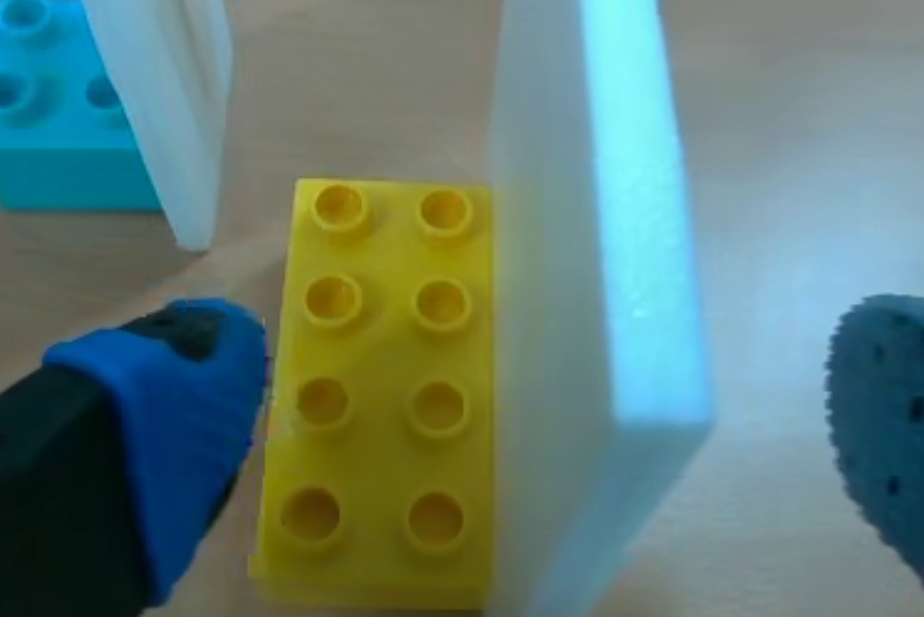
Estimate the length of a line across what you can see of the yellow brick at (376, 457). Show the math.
Real size: about 6.4 cm
Edge pixels: (369, 609), (390, 183)
Apparent size = sqrt((390 - 369)^2 + (609 - 183)^2) = 427 px
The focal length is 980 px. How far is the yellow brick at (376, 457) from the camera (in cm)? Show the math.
Distance from the camera = focal length * real size / apparent size = 980 * 6.4 / 427 = 14.7 cm
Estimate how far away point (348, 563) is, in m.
0.128
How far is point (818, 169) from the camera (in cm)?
18.2
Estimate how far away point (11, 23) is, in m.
0.159
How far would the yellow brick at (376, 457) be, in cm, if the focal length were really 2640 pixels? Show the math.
Distance from the camera = focal length * real size / apparent size = 2640 * 6.4 / 427 = 39.6 cm
